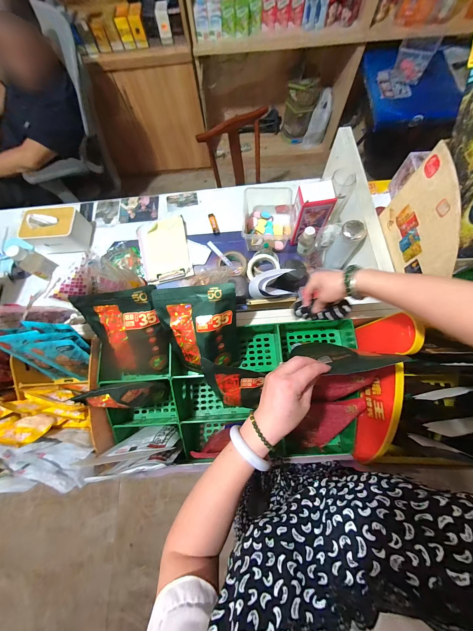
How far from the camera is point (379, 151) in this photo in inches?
53.41

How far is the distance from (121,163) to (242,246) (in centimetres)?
140.3

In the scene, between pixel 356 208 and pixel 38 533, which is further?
pixel 38 533

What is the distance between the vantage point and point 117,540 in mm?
1131

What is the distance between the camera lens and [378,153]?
1.376m

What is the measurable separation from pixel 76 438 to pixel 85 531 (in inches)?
44.97

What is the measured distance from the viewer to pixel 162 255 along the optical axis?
30.30 inches

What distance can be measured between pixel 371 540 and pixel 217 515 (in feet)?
0.585

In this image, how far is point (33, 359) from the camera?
0.508 m

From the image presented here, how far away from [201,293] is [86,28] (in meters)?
1.604

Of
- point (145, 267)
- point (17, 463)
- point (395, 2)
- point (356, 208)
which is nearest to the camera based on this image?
point (17, 463)

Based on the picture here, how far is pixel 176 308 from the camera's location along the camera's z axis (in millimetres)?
446

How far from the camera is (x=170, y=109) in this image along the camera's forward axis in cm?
139.8

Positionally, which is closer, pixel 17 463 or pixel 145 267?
pixel 17 463

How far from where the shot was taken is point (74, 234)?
73.6 centimetres

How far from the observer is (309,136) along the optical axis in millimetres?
1586

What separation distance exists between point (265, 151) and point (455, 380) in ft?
6.060

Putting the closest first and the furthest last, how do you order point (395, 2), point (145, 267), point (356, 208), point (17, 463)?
point (17, 463) → point (356, 208) → point (145, 267) → point (395, 2)

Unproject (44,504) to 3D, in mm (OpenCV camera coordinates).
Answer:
(-977, 963, 1151)

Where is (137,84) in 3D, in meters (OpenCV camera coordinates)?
(-0.554, -1.292, 1.264)

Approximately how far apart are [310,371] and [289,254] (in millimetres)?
564

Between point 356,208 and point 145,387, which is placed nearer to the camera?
point 145,387

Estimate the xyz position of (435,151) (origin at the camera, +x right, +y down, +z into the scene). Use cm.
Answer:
(35.9, -29.6, 40.7)
